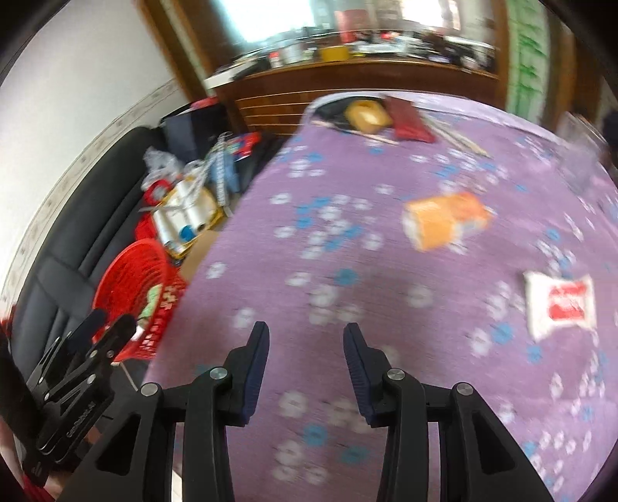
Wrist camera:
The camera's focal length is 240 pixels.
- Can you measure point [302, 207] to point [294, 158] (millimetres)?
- 127 mm.
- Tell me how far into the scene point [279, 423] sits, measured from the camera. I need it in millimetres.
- 188 mm.
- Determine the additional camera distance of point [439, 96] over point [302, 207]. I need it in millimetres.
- 89 mm.
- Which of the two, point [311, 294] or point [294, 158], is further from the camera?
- Point [294, 158].
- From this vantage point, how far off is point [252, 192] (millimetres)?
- 366 mm.
